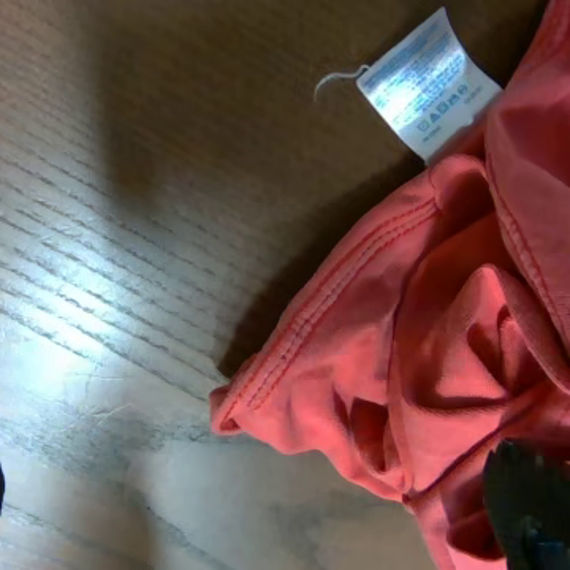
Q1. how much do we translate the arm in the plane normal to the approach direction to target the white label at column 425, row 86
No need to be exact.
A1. Right: 58mm and up: 58mm.

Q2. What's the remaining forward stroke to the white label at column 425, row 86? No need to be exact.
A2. 105mm.

